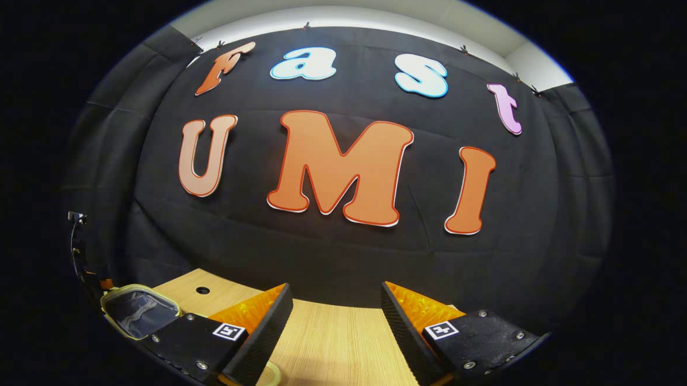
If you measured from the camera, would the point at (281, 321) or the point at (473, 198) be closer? The point at (281, 321).
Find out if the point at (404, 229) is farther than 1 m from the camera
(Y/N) N.
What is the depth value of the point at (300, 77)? About 0.482 m.
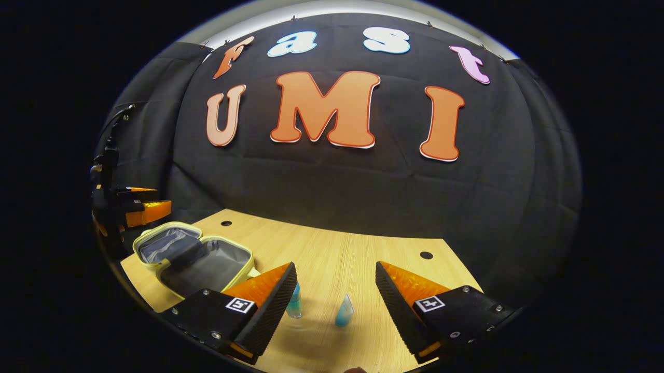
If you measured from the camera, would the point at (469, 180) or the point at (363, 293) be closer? The point at (363, 293).
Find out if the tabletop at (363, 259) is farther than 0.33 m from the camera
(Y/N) Y.
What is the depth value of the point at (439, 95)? About 0.385 m.
